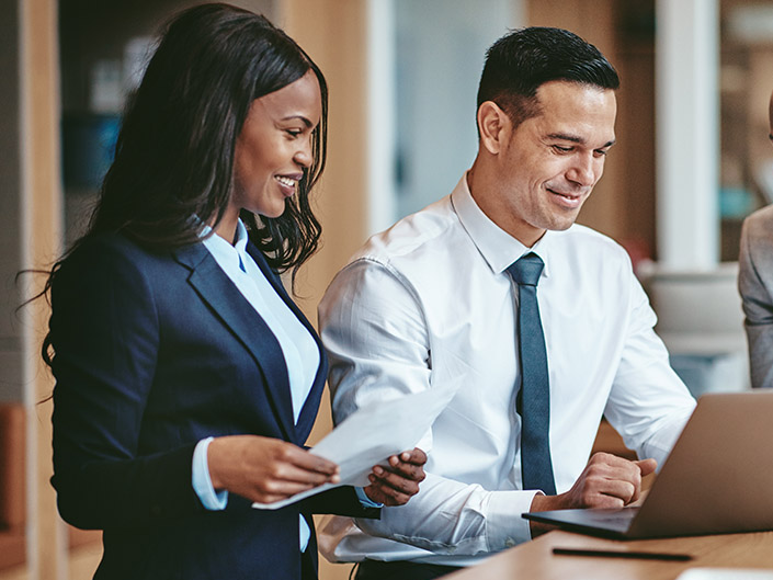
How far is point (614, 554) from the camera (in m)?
2.874
